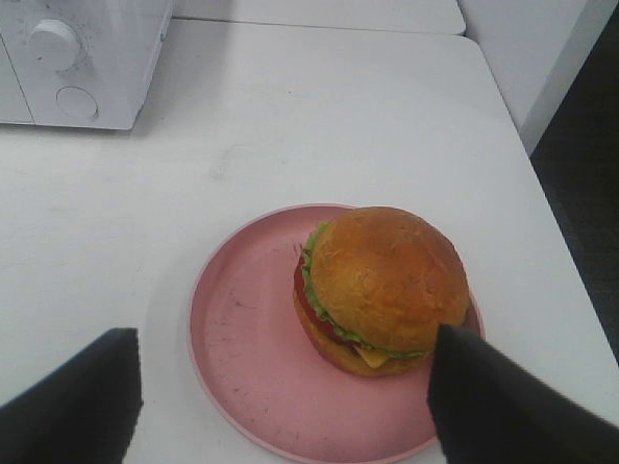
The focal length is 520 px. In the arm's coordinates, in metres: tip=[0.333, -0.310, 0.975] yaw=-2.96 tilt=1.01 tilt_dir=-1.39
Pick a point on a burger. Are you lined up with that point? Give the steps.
Burger: pixel (385, 293)
Where the gripper would land if lowered vertically: below the image
Offset right in the image ≈ 0.065 m
Offset up in the image ≈ 0.108 m
Image right, in the arm's axes = (cos(yaw), sin(yaw)) = (cos(-2.96), sin(-2.96)) = (-0.984, -0.181)
Image up, in the arm's axes = (-sin(yaw), cos(yaw)) = (0.181, -0.984)
Move = offset right * image right + offset up * image up = 0.065 * (-0.984, -0.181) + 0.108 * (0.181, -0.984) = (-0.044, -0.118) m
Goal = tip + move = (0.333, -0.310) + (-0.044, -0.118) = (0.289, -0.428) m
Length of the move = sqrt((-0.044)^2 + (-0.118)^2) = 0.126 m
Lined up (within 0.02 m)? 0.126 >= 0.02, so no
